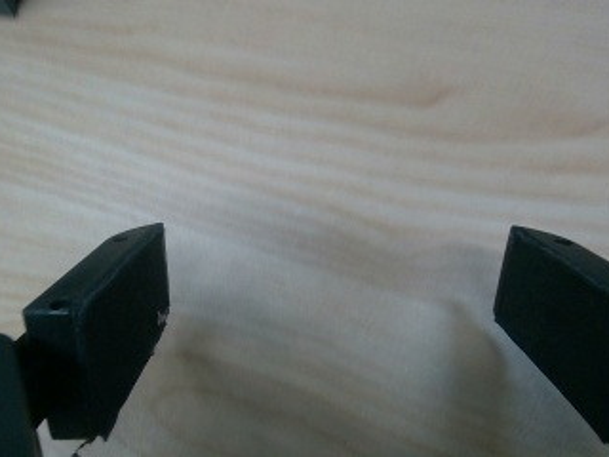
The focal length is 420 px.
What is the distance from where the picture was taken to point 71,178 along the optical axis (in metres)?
0.134

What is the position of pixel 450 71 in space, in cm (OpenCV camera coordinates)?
(5.5, -6.0, 15.9)

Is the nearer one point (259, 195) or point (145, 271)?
point (145, 271)

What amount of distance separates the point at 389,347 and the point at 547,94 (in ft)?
0.371

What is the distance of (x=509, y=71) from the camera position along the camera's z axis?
0.158 meters

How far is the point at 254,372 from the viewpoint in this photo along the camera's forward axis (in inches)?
4.09

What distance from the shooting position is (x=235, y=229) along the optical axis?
0.124 metres

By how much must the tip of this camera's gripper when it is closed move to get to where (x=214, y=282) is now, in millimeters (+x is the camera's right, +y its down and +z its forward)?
(-30, 9, 3)

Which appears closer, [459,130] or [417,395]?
[417,395]

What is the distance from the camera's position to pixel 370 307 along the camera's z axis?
11.2cm

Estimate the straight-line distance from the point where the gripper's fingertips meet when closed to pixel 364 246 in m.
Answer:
0.015

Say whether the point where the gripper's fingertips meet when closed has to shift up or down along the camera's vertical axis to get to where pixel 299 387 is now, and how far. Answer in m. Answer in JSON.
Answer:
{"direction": "down", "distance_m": 0.033}

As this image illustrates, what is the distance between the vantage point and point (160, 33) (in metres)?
0.173

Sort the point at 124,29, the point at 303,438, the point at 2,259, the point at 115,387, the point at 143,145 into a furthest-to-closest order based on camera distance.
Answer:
1. the point at 124,29
2. the point at 143,145
3. the point at 2,259
4. the point at 303,438
5. the point at 115,387

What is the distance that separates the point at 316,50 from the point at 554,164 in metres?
0.096

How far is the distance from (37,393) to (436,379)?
0.085m

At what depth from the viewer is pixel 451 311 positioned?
112mm

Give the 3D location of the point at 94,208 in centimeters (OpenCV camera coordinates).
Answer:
(-6.6, -0.6, 12.8)

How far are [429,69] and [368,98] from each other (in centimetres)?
2.9

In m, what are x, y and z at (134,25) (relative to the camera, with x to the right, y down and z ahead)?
(-0.074, -0.088, 0.176)

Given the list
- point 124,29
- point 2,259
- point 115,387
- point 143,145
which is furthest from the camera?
point 124,29

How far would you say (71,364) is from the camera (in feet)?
0.205

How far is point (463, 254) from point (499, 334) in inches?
0.93

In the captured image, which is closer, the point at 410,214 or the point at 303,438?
the point at 303,438

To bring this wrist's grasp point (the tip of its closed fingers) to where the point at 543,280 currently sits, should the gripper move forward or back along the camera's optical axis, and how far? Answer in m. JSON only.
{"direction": "back", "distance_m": 0.032}

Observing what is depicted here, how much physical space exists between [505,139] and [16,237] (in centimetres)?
16.1

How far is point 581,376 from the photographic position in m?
0.073
